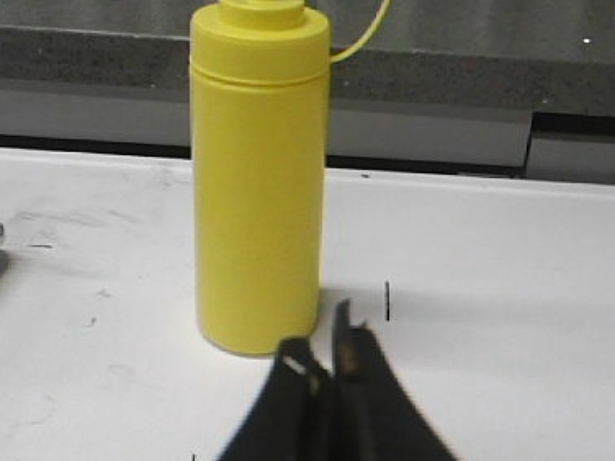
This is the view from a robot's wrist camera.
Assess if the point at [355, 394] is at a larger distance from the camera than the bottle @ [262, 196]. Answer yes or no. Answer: No.
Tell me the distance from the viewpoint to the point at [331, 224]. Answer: Around 52.6 cm.
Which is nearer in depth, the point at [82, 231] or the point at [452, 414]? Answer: The point at [452, 414].
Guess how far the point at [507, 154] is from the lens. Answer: Around 59.5 cm.
